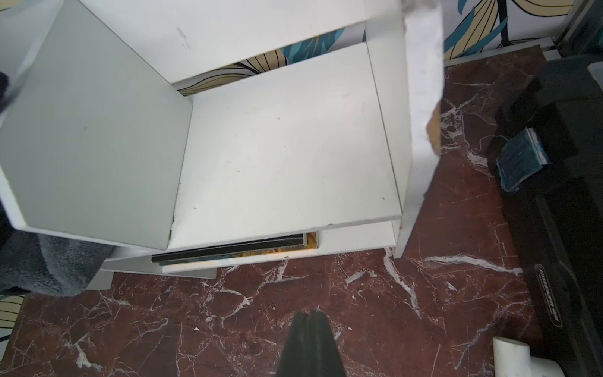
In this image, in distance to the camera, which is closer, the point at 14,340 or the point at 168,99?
the point at 168,99

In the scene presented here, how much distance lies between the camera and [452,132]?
41.9cm

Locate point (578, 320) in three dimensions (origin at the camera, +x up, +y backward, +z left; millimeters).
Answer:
(-111, -220, -252)

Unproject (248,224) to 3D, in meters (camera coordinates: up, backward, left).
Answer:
(-0.025, -0.196, 0.041)

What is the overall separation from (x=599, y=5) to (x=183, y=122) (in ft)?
2.052

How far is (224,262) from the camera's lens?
13.24 inches

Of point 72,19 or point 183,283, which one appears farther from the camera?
point 183,283

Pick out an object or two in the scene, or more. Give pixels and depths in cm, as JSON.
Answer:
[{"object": "black toolbox", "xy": [598, 231], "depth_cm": 19.7}]

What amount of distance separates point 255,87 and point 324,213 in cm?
13.8

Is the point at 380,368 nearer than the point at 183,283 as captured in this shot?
Yes

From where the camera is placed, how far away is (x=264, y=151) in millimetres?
213

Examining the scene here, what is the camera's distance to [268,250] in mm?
314

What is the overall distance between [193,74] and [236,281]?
33.7 cm

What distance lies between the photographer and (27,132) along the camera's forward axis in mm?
140

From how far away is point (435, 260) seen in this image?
366 mm

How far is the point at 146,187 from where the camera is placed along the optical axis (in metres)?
0.201

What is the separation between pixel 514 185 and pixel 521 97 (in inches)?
3.72

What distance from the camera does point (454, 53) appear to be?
473mm
